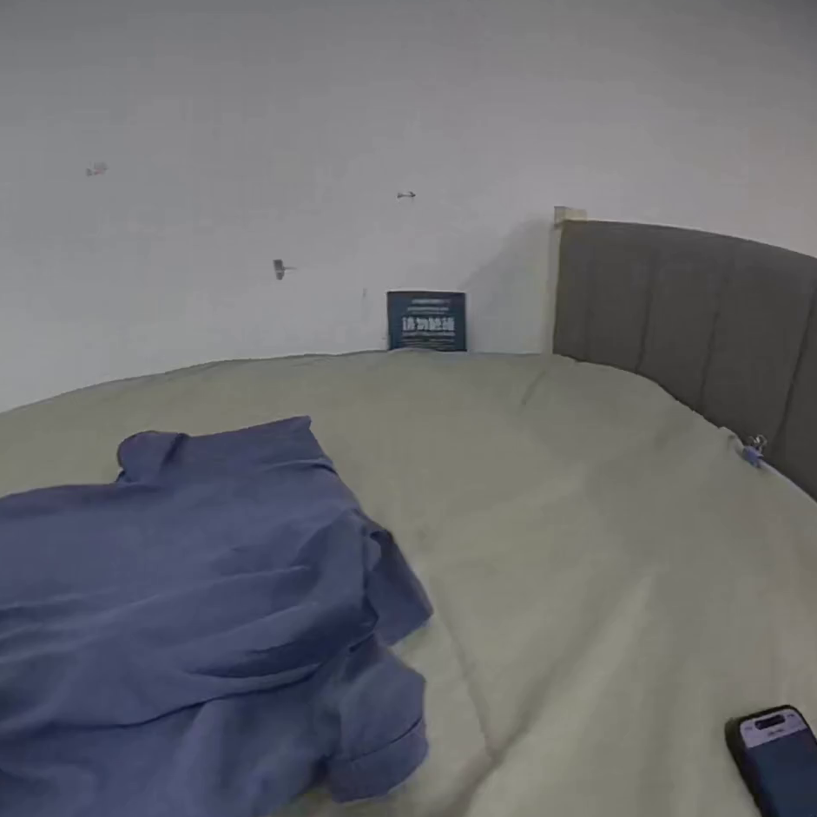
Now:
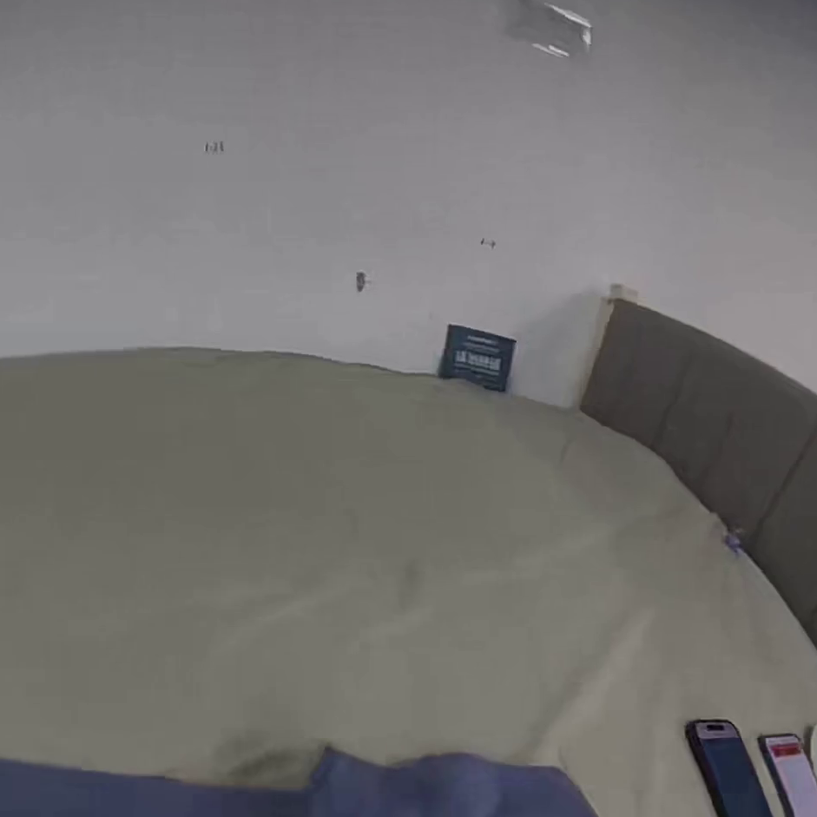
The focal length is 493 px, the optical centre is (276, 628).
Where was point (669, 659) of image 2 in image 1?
[690, 628]
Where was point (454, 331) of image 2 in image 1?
[395, 298]
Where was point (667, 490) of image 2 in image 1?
[660, 413]
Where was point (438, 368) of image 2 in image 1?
[385, 342]
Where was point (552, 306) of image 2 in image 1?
[496, 245]
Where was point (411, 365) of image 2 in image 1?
[353, 345]
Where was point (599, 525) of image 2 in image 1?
[575, 468]
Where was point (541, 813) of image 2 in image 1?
out of view
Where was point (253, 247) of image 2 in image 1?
[159, 262]
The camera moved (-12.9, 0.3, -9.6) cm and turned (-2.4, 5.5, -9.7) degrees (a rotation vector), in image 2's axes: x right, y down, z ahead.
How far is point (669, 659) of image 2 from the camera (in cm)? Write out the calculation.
Same point in image 1: (690, 628)
Lens distortion: too large to triangulate
Depth by eye ≈ 37.1 cm
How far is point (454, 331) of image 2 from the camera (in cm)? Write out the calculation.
Same point in image 1: (395, 298)
Lens distortion: too large to triangulate
Depth by eye ≈ 96.4 cm
